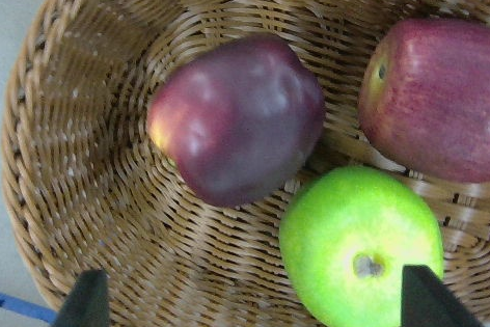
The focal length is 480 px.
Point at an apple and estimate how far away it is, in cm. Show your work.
Position in the image: (355, 225)
Endpoints: (306, 307), (408, 189)
Size in pixels = sqrt((408 - 306)^2 + (307 - 189)^2) = 156 px
True size ≈ 7.6 cm
Depth = focal length * true size / size in pixels = 480 * 7.6 / 156 = 23.4 cm
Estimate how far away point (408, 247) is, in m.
0.221
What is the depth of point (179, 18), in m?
0.274
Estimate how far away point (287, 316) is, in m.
0.283
